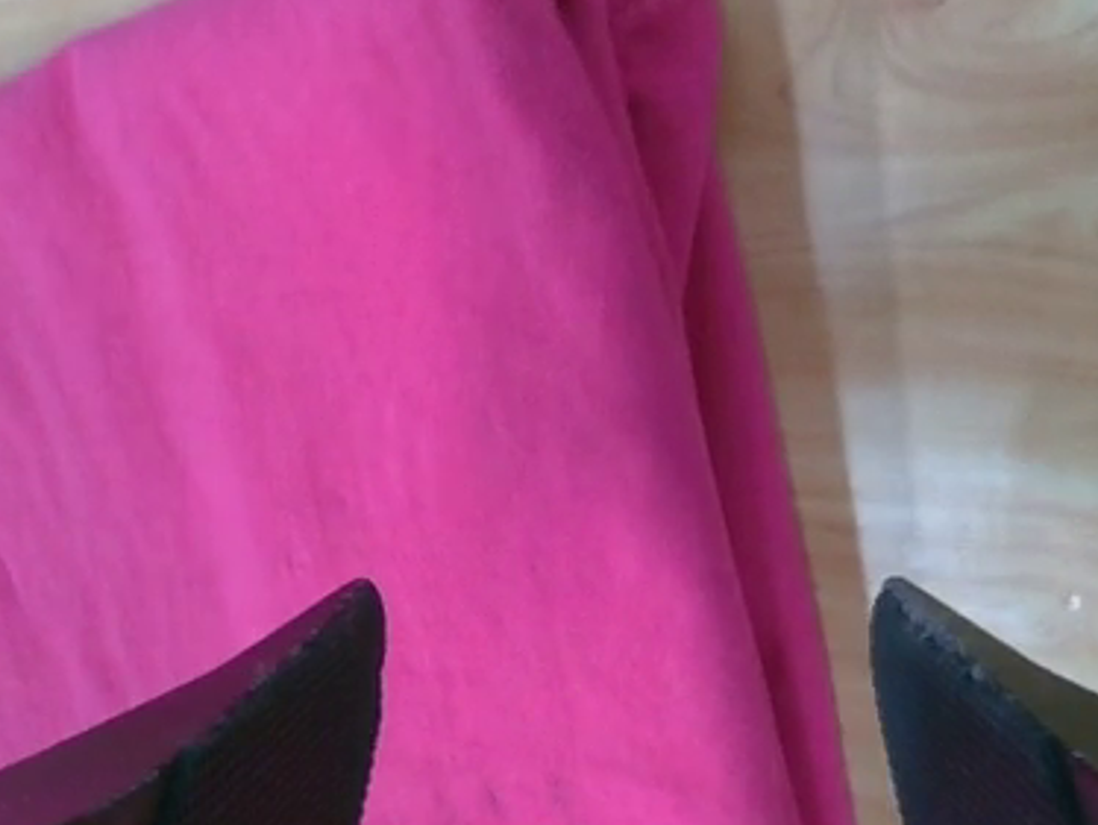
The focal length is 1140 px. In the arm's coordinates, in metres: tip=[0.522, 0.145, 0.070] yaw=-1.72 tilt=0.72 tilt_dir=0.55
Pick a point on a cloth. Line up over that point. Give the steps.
Cloth: pixel (321, 280)
Where the gripper would land: (724, 539)
Gap right in the image ≈ -0.069 m
Gap up in the image ≈ 0.035 m
Image right, in the arm's axes = (cos(yaw), sin(yaw)) = (cos(-1.72), sin(-1.72)) = (-0.149, -0.989)
Image up, in the arm's axes = (-sin(yaw), cos(yaw)) = (0.989, -0.149)
Move = gap right × image right + gap up × image up = -0.069 × (-0.149, -0.989) + 0.035 × (0.989, -0.149) = (0.045, 0.063) m
Target = tip + move = (0.522, 0.145) + (0.045, 0.063) = (0.567, 0.208) m
Distance to move = √(0.045² + 0.063²) = 0.077 m
Already lined up (within 0.02 m)? 0.077 ≥ 0.02, so no
